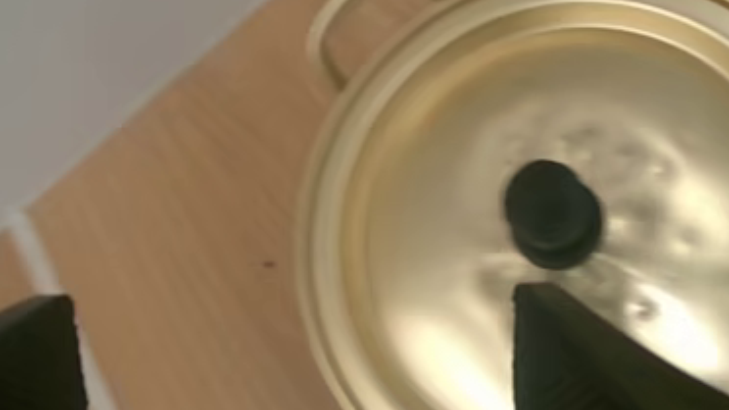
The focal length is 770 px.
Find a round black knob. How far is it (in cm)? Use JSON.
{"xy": [553, 212], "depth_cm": 20.4}
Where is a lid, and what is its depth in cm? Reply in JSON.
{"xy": [728, 232], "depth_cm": 21.3}
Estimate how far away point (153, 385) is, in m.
0.347
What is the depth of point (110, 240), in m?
0.381
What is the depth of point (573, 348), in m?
0.094
